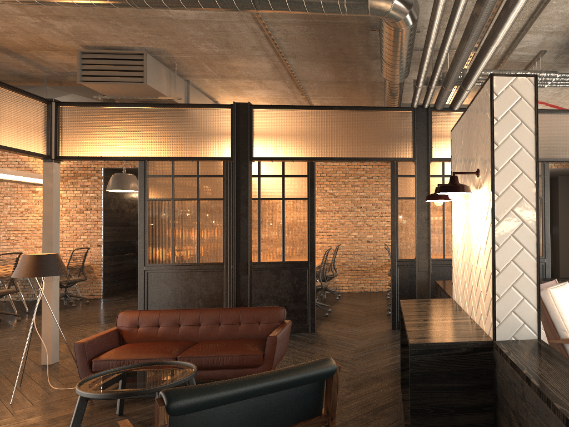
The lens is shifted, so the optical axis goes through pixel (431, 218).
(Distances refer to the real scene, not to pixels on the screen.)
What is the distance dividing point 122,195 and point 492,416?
10.6m

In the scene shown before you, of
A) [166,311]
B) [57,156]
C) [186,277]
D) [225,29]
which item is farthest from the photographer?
[186,277]

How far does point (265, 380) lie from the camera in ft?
6.08

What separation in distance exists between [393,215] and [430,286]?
1406mm

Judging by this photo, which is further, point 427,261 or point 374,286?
point 374,286

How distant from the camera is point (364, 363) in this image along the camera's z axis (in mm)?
4666

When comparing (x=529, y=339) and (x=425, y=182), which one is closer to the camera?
(x=529, y=339)

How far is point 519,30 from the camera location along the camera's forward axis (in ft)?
13.4

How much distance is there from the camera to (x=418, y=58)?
187 inches

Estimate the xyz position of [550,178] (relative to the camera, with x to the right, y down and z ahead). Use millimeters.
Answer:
(3230, -1078, 12474)

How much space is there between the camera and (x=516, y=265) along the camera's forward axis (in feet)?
7.35

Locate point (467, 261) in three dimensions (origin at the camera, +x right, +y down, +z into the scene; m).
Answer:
(0.23, 0.27, 2.92)

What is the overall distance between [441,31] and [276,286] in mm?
3856

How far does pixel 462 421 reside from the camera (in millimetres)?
2195

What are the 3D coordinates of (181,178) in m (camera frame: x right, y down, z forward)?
(-3.23, -0.52, 5.98)

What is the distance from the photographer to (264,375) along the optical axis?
6.16ft

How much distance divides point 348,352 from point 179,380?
2201mm

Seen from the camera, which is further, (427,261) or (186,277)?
(186,277)

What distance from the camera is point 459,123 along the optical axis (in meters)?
3.16

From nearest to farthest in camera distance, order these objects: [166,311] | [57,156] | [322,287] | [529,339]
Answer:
[529,339]
[166,311]
[57,156]
[322,287]

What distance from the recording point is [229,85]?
555 cm

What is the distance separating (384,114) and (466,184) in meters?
2.59

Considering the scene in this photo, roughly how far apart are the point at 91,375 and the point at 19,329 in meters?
4.77
